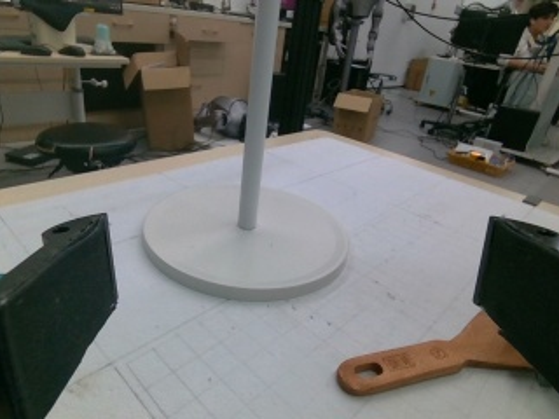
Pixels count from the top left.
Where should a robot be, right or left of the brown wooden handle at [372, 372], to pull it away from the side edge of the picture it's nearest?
Left

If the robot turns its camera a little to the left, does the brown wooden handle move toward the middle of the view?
No

